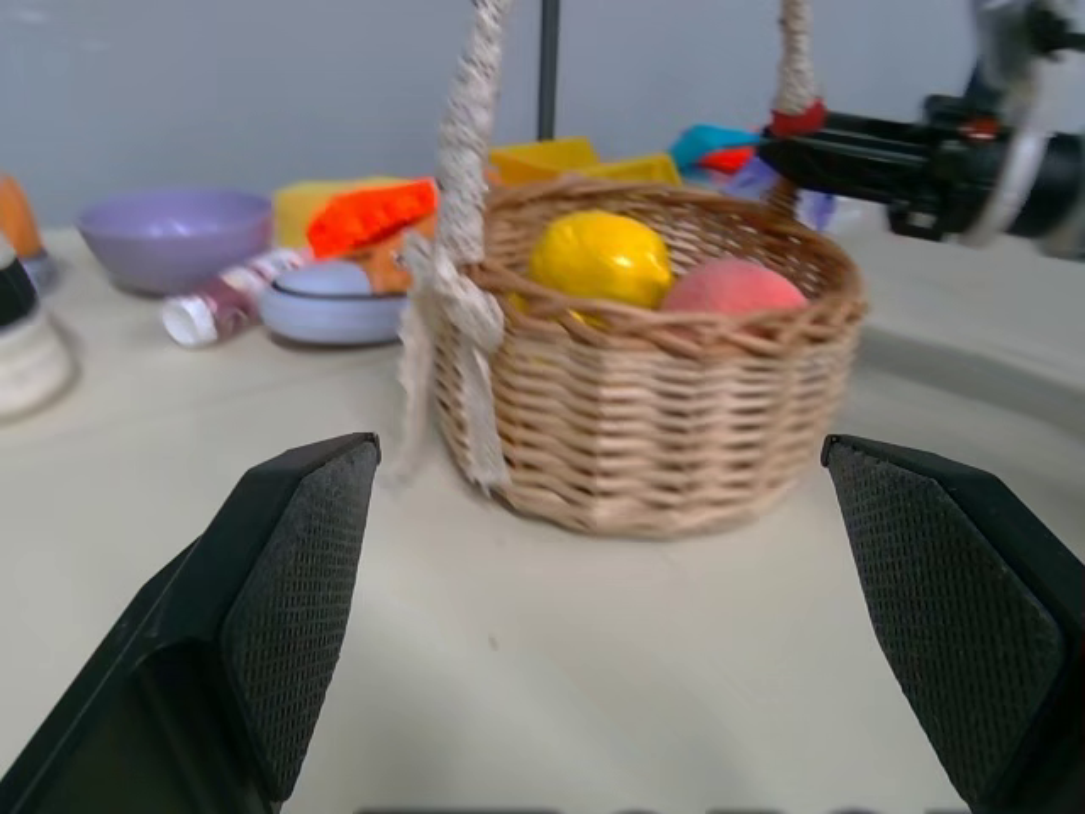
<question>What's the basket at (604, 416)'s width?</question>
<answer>18.6 centimetres</answer>
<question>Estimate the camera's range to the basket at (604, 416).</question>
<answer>24.7 centimetres</answer>
